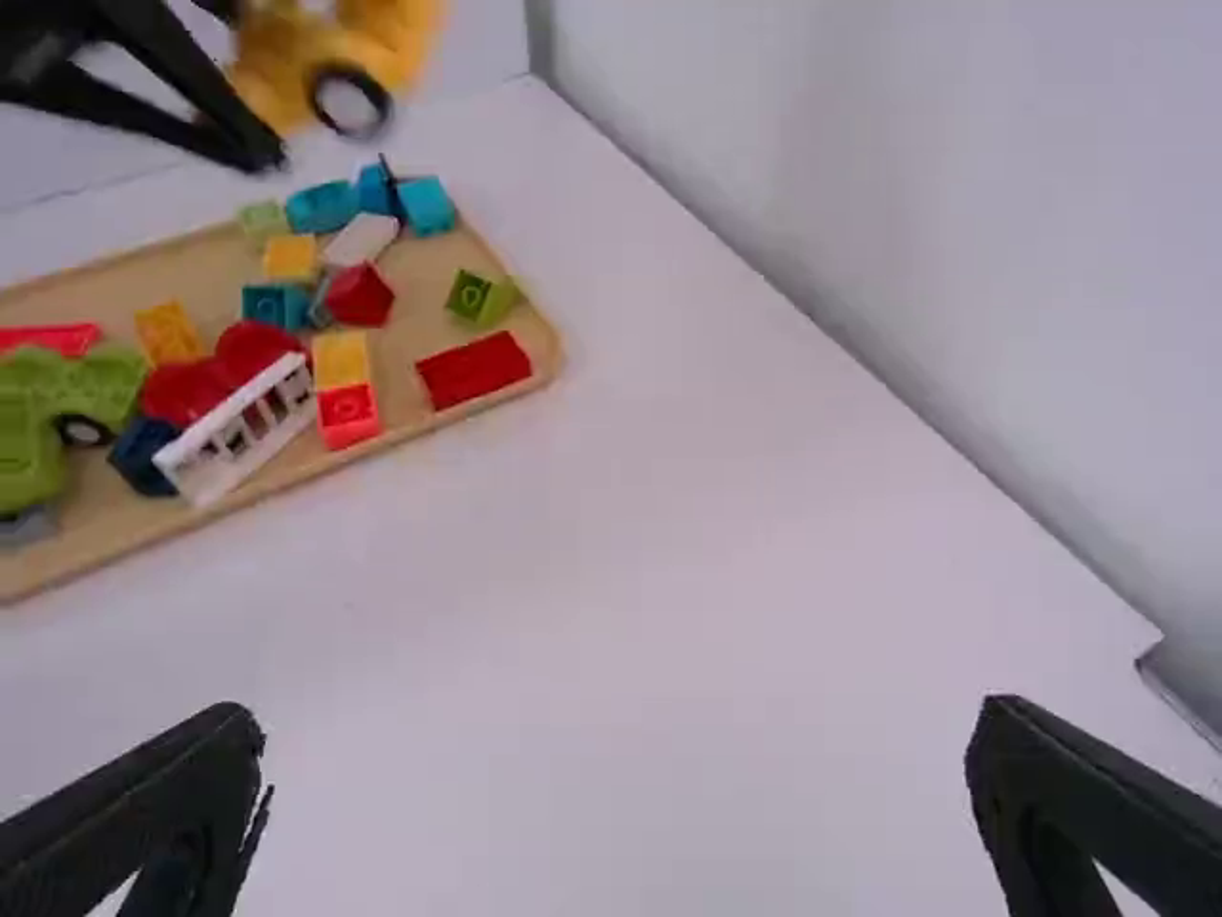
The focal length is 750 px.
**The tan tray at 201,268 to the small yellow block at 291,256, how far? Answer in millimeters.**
82

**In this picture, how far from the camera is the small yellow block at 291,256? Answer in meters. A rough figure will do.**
0.53

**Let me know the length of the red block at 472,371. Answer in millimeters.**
63

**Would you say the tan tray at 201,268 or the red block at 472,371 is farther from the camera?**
tan tray

